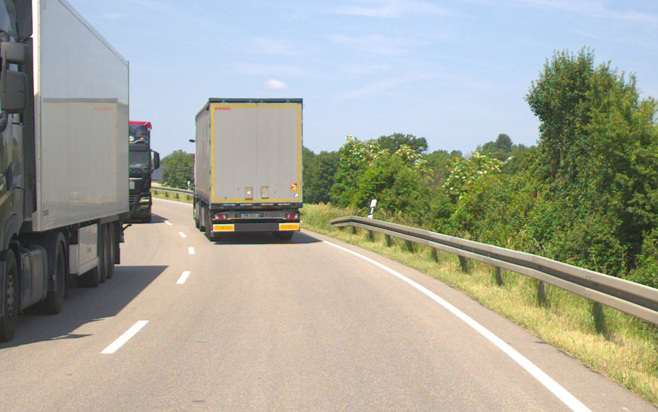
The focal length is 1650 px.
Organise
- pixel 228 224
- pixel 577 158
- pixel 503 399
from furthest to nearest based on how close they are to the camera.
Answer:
1. pixel 228 224
2. pixel 577 158
3. pixel 503 399

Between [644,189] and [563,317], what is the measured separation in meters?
19.1

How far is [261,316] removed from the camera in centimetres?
2002

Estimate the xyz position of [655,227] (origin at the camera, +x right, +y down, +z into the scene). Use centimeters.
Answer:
(744, 49, 3741)

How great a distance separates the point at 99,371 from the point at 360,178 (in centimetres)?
6185

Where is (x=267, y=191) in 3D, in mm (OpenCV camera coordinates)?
(-1643, -402, 44143)

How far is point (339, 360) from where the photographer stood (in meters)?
15.1

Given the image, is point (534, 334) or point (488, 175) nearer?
point (534, 334)

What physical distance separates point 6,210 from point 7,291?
2.72 feet

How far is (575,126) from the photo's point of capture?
42.3 m

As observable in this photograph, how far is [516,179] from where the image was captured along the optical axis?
167 feet

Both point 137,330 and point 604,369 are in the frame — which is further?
point 137,330

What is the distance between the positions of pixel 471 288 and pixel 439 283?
1.25 meters

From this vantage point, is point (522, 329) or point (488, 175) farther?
point (488, 175)

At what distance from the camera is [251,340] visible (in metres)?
17.0

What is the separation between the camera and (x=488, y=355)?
15.5 meters

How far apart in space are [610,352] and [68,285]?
329 inches

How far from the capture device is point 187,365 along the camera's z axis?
14.7 meters

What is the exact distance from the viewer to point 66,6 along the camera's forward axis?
1976cm

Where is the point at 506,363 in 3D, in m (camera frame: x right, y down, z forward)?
(1.60, 1.41, 14.81)

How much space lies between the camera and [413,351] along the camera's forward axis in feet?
52.1

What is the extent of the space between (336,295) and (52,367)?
9732 millimetres

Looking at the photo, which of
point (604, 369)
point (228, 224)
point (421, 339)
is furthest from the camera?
point (228, 224)
